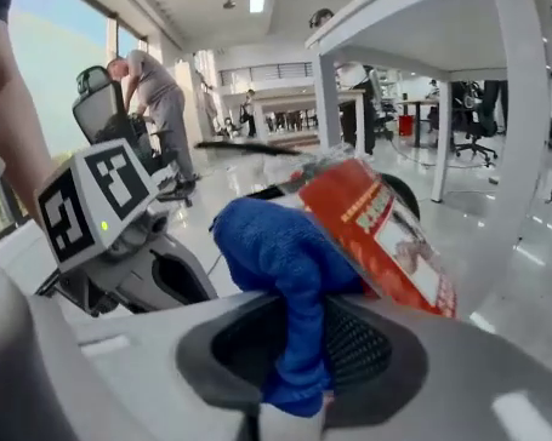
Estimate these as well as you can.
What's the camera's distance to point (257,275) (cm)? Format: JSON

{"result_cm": 10.1}

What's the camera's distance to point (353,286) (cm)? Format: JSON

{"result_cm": 9.6}

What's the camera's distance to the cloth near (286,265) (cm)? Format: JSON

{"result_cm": 8.9}

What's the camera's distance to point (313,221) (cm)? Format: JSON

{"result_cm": 9.7}

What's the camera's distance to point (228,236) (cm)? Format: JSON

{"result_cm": 10.6}

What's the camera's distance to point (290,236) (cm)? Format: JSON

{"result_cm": 9.4}

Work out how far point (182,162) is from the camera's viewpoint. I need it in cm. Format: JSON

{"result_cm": 158.8}

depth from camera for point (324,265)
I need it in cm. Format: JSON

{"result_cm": 9.5}

